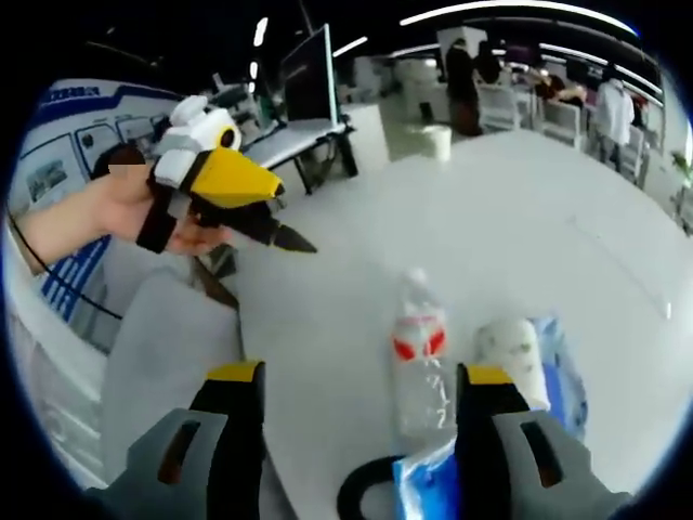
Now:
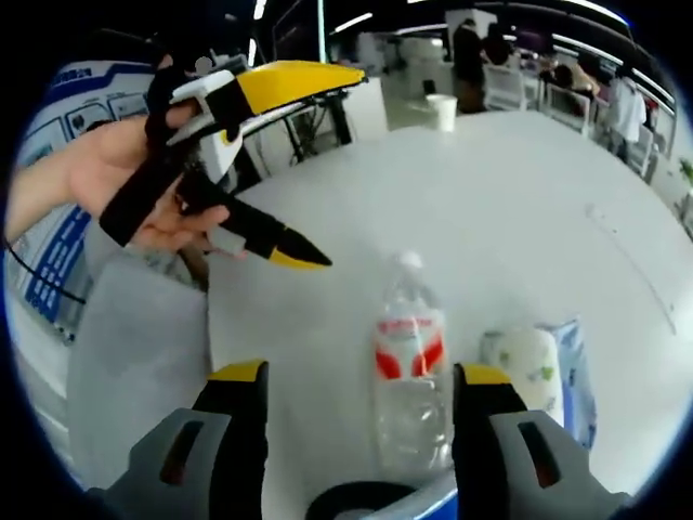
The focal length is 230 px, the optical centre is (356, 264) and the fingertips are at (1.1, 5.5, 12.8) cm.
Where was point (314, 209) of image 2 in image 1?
[328, 235]
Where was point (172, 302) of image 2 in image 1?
[207, 318]
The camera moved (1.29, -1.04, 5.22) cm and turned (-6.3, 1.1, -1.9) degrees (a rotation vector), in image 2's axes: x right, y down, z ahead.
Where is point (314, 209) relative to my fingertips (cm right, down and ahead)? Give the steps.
Match in image 1: (328, 235)
Lens distortion: too large to triangulate
Estimated depth ≈ 33.8 cm
Right of the camera ≈ -6.4 cm
Down from the camera ≈ -8.3 cm
From the fingertips = (right, down, depth) - fingertips = (-6.4, -8.3, 33.8) - (1.1, 5.5, 12.8) = (-7.5, -13.8, 21.0) cm
Between the fingers? no
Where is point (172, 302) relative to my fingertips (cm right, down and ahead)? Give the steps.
Match in image 1: (207, 318)
Lens distortion: too large to triangulate
Estimated depth ≈ 22.5 cm
Right of the camera ≈ -23.9 cm
Down from the camera ≈ 5.0 cm
From the fingertips = (right, down, depth) - fingertips = (-23.9, 5.0, 22.5) - (1.1, 5.5, 12.8) = (-25.0, -0.5, 9.7) cm
Between the fingers? no
